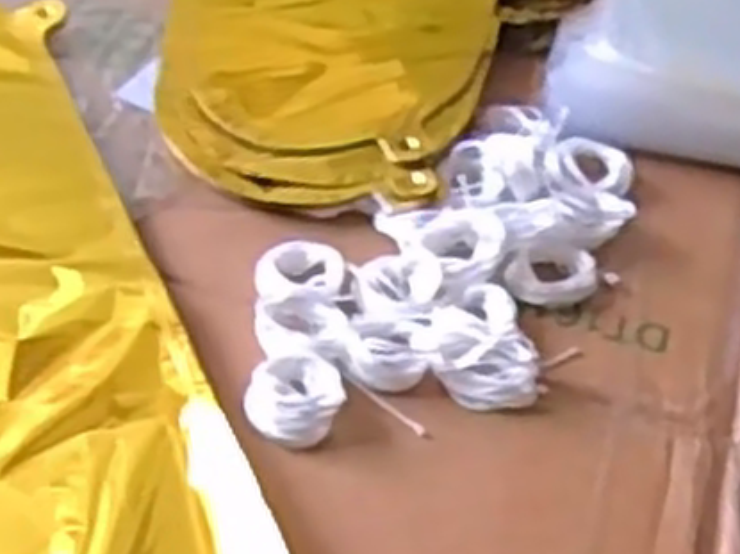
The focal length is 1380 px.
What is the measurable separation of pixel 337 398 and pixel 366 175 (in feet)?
0.336

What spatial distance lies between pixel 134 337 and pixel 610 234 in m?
0.171

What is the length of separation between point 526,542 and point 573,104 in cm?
18.8

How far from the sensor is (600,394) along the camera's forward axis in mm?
433

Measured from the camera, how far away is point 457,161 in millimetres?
494

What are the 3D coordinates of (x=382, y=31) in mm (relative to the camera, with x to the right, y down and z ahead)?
(5, -97, 545)

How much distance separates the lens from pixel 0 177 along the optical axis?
1.566ft

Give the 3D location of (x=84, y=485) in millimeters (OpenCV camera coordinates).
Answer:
(-80, 58, 387)

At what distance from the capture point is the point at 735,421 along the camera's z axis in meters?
0.435

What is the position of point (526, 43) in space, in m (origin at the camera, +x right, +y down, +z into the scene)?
(0.064, -0.095, 0.560)

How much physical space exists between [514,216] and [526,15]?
0.127 meters

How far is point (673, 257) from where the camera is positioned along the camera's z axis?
490 mm

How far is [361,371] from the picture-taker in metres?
0.425

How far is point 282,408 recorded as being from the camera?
0.411m

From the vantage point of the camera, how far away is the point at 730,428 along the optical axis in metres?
0.434

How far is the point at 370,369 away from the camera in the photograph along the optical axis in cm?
42.6

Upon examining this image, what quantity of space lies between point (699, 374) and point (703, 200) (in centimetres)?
8.9
